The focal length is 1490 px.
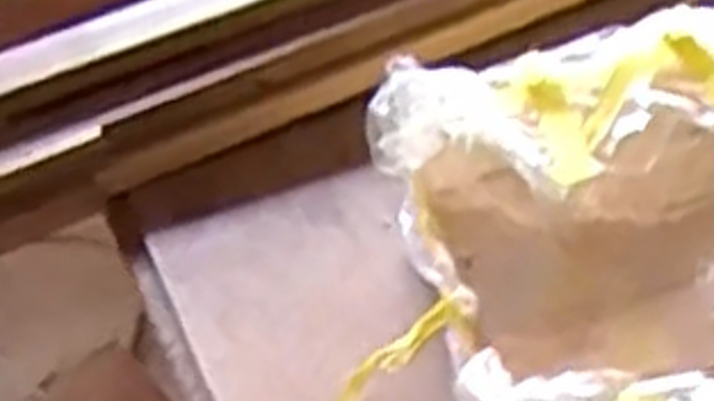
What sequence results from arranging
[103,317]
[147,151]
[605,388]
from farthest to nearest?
[103,317], [147,151], [605,388]

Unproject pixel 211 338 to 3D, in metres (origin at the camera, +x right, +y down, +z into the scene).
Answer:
(-0.087, 0.083, 0.899)

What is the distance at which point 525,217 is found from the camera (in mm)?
851

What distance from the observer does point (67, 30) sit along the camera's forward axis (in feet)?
3.44

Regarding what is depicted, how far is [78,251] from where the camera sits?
2.04 meters

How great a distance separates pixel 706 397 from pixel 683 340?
0.09 meters

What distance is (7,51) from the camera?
1033mm

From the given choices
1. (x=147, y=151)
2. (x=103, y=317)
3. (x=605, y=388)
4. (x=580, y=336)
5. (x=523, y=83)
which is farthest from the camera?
(x=103, y=317)

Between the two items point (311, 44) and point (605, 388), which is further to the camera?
point (311, 44)

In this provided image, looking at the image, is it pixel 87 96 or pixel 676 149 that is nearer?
pixel 676 149

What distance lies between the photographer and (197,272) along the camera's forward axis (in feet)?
3.10

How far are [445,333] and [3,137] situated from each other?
36.3 centimetres

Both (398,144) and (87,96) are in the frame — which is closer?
(398,144)

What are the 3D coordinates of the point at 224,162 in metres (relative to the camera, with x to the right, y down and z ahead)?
(-0.088, -0.025, 1.011)

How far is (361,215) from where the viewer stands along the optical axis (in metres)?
0.95

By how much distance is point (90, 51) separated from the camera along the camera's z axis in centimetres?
103.6

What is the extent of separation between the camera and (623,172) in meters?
0.83

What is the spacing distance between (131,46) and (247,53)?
8.0cm

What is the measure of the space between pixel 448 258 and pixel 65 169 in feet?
0.98

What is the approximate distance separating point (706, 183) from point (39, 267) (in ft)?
4.48

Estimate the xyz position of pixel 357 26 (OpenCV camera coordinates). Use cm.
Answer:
(0.0, -11.8, 102.2)

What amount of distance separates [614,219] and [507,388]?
0.15m

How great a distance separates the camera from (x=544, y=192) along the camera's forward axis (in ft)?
2.74
